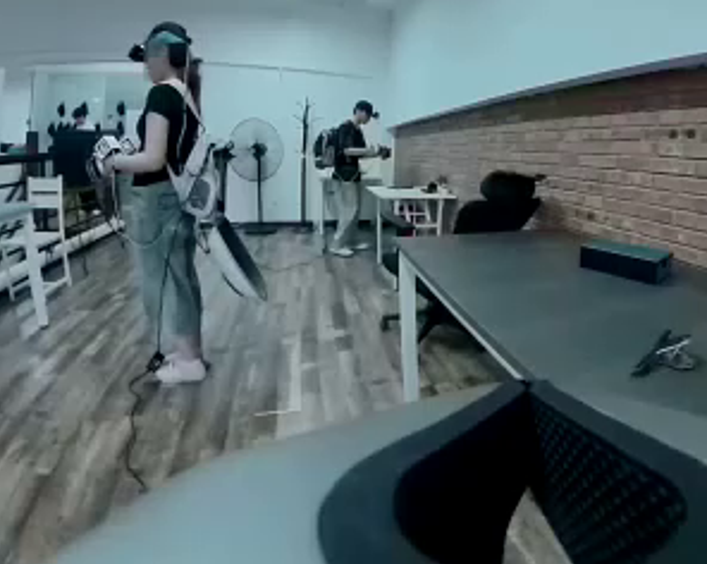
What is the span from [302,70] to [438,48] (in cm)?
239.9

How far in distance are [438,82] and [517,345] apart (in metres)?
2.752

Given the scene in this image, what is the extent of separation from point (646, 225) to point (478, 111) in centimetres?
163.7

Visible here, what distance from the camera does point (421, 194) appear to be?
9.272 feet

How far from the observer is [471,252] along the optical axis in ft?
3.751

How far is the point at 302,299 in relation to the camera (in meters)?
2.881

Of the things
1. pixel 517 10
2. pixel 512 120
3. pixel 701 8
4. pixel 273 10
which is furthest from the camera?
pixel 273 10

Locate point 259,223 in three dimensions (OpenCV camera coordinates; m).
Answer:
(-1.249, -0.732, 5.017)

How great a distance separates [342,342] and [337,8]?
171.97 inches

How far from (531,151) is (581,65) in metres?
0.650

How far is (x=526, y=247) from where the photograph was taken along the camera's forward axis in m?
1.157

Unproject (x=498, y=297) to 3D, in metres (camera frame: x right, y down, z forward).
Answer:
(0.312, 0.042, 0.769)

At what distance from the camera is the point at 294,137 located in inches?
186.38

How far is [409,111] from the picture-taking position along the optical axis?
3.533 meters

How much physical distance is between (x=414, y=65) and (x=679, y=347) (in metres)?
3.733

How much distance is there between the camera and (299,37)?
428.7 centimetres

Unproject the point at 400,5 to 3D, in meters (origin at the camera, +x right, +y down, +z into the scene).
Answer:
(0.316, -3.548, 3.970)

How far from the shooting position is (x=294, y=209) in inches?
198.89

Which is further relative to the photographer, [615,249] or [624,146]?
[624,146]

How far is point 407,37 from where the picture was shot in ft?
11.756

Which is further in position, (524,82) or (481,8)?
(481,8)

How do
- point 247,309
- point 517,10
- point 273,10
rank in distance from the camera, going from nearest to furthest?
1. point 517,10
2. point 247,309
3. point 273,10

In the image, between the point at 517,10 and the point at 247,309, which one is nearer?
the point at 517,10
